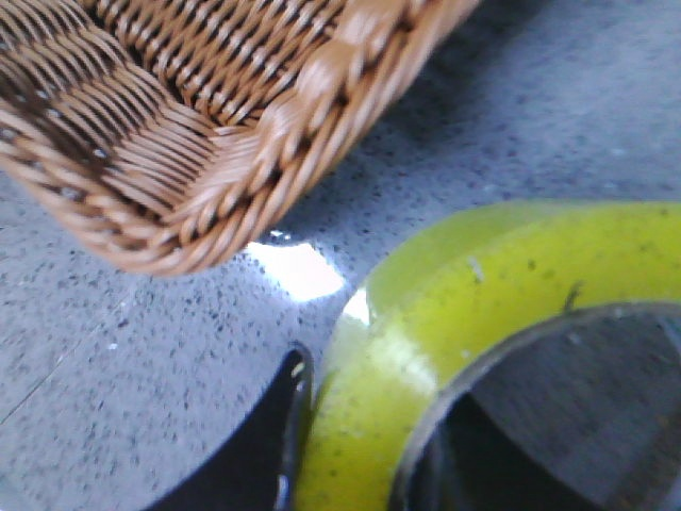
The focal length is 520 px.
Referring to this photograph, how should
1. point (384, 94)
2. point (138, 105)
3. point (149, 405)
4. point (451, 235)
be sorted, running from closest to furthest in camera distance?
point (451, 235)
point (384, 94)
point (138, 105)
point (149, 405)

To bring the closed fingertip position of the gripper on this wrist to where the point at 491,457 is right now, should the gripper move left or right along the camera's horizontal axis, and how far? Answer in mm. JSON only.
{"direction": "right", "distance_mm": 19}

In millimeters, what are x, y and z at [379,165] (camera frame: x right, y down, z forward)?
(13, -29, 192)

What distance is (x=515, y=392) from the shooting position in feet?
0.486

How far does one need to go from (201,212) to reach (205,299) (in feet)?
0.250

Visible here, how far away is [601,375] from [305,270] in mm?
103

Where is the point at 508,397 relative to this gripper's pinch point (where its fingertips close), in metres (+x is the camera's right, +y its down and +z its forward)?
(0.046, 0.012, 0.031)

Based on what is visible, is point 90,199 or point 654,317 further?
point 90,199

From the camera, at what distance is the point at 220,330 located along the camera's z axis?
200mm

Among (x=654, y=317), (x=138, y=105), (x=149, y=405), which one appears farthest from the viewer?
(x=149, y=405)

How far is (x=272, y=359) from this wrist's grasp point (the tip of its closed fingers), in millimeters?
86

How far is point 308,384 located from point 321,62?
0.088 m

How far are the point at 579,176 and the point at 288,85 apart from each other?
0.107m

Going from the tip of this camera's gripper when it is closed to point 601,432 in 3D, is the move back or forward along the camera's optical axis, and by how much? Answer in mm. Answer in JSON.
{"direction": "forward", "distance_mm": 28}

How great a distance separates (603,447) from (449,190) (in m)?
0.094

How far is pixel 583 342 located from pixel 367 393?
0.320 ft

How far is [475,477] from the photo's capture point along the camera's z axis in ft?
0.222

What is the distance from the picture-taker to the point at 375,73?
12.8 cm

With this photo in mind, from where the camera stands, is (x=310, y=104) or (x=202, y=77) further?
(x=202, y=77)

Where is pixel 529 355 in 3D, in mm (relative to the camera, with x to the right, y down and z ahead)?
(52, 31, 147)

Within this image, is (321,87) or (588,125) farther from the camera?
(588,125)

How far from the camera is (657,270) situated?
0.224 feet

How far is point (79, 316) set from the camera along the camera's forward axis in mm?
208

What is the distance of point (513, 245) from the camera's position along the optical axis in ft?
0.225

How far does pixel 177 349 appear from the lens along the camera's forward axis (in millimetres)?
203

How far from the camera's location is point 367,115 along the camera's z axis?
5.05 inches

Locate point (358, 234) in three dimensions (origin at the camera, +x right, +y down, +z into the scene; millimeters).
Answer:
(5, -4, 193)
